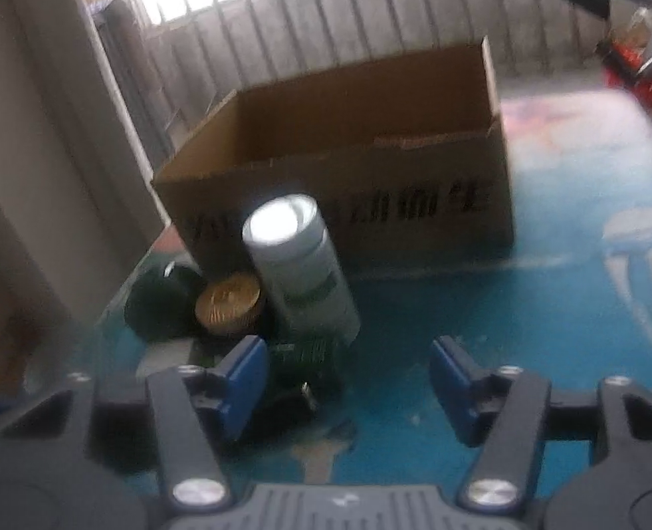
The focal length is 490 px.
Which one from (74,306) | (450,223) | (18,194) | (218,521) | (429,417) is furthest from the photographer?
(74,306)

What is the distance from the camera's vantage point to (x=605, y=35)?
69.17 inches

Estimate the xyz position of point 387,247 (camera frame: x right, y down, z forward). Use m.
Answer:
(0.060, -0.017, 0.470)

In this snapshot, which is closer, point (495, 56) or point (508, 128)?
point (508, 128)

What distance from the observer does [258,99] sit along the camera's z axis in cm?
63.9

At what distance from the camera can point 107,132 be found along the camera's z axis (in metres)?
1.231

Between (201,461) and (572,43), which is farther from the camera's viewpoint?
(572,43)

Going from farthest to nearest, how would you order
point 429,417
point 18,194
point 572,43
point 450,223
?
point 572,43, point 18,194, point 450,223, point 429,417

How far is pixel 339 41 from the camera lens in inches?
83.72

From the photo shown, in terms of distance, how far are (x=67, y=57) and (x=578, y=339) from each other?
4.330 feet

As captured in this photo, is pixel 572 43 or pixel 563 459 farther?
pixel 572 43

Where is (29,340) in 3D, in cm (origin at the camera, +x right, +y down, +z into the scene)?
(-92.2, 24.9, 130.9)

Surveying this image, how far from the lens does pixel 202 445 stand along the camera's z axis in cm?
6.9

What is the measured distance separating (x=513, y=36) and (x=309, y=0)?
953mm

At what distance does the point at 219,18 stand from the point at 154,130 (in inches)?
31.61

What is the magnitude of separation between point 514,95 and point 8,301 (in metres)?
1.978

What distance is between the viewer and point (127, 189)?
134.7 centimetres

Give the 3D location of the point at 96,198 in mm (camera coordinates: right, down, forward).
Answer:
(-687, -188, 1339)

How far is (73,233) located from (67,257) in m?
0.070

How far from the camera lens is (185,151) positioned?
50.1cm

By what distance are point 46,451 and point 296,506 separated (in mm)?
37

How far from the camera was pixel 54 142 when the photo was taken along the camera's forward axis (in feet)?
3.900

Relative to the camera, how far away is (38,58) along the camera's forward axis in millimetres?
1100
